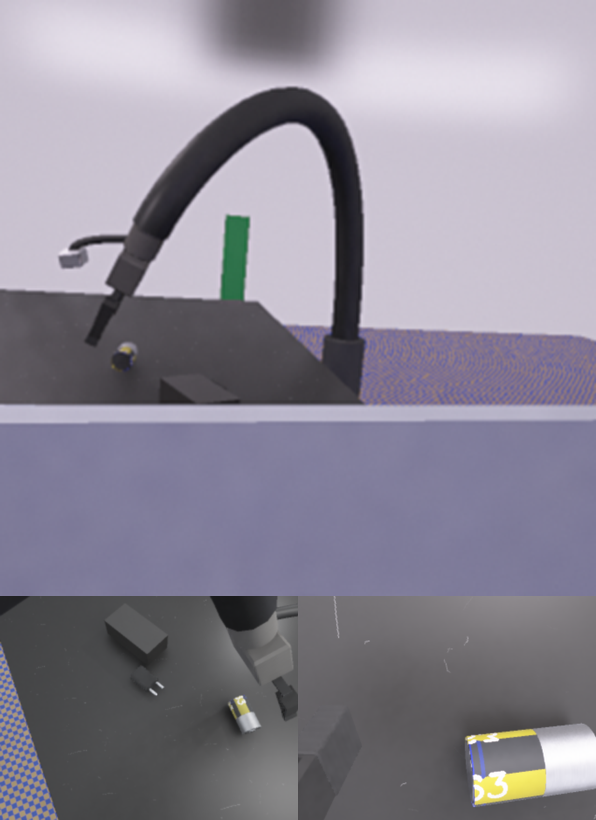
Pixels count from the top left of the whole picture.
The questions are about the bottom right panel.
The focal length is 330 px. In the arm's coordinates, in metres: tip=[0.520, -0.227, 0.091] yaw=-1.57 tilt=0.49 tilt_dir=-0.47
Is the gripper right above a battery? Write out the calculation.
Battery: pixel (531, 763)
Going straight down, the gripper lands at: (486, 687)
Error right in the picture ≈ 0.015 m
Error up in the picture ≈ -0.029 m
Picture right, in the arm's axes = (cos(yaw), sin(yaw)) = (cos(-1.57), sin(-1.57)) = (0.001, -1.000)
Picture up, in the arm's axes = (-sin(yaw), cos(yaw)) = (1.000, 0.001)
Move = error right × picture right + error up × picture up = 0.015 × (0.001, -1.000) + (-0.029) × (1.000, 0.001) = (-0.029, -0.015) m
Goal = tip + move = (0.520, -0.227) + (-0.029, -0.015) = (0.491, -0.242) m
Distance to move = √((-0.029)² + (-0.015)²) = 0.033 m
Lined up (within 0.02 m)? 0.033 ≥ 0.02, so no
